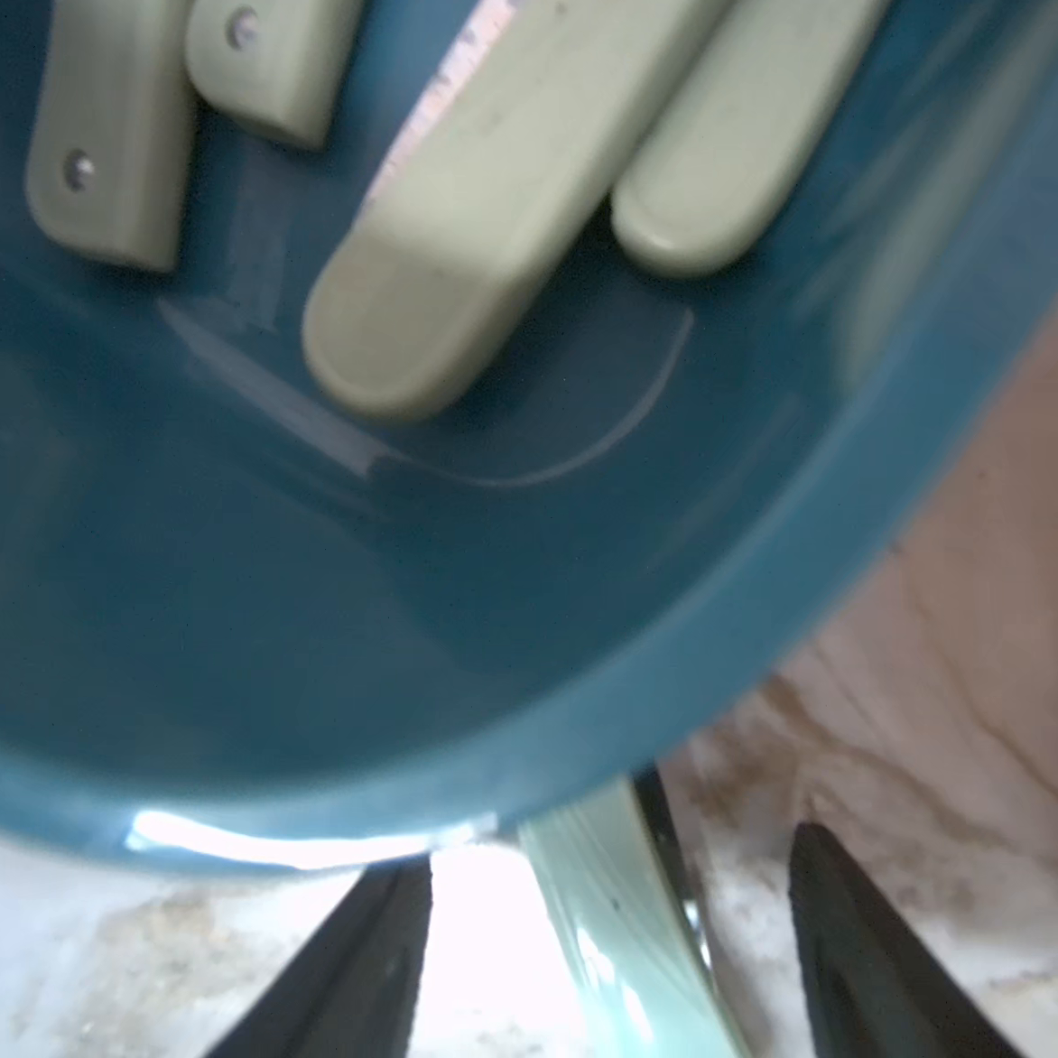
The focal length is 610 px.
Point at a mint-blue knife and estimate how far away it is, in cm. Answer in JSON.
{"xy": [603, 921], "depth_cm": 9.8}
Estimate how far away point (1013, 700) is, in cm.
9.3
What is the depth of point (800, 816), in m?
0.098
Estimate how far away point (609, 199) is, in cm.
8.8
